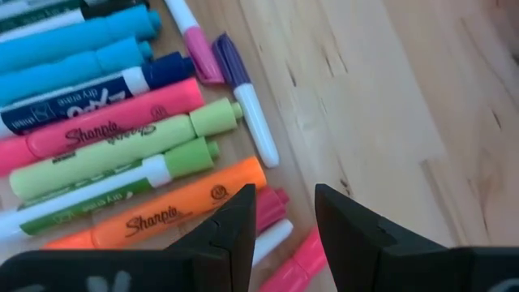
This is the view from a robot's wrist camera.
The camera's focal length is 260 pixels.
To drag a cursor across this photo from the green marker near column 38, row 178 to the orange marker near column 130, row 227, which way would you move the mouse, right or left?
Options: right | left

right

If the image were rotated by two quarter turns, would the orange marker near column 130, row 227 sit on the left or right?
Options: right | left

right

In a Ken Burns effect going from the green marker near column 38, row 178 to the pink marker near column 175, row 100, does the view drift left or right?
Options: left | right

right

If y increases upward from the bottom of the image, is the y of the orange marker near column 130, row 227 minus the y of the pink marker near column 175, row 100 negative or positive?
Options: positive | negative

negative

